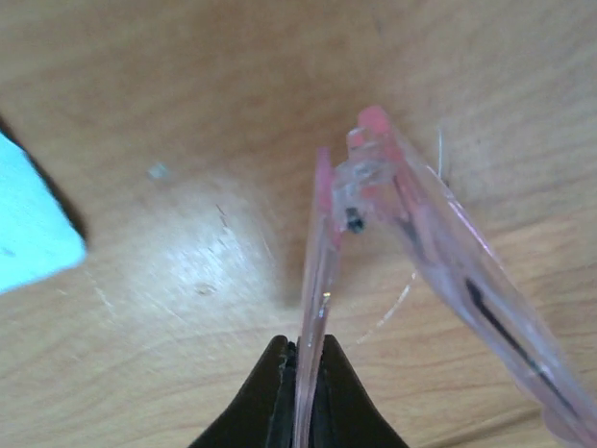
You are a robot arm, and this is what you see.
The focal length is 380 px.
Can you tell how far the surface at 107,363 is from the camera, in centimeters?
11.9 cm
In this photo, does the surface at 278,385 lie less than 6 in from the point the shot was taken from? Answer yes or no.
yes
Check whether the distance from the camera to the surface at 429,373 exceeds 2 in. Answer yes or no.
yes
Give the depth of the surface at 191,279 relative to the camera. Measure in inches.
3.9 in
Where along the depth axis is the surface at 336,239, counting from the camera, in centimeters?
9.2 cm
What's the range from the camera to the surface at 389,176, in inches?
3.3 in
